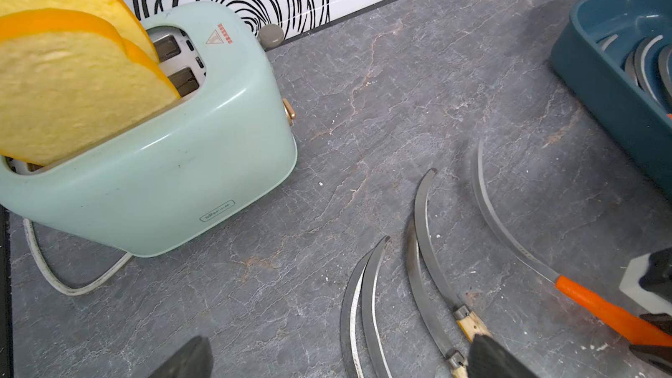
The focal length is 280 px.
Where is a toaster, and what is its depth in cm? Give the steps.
Location: (155, 185)
Endpoints: (51, 227), (267, 58)
Apparent span = √((267 − 51)² + (227 − 58)²) = 274 px
True span ≈ 20.9 cm
Depth = focal length × true span ÷ apparent span = 280 × 20.9 ÷ 274 = 21.4 cm
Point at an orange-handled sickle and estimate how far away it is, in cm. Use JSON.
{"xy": [637, 329], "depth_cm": 26.5}
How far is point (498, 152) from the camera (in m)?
0.377
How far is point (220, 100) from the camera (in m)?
0.220
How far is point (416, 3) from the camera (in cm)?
48.5
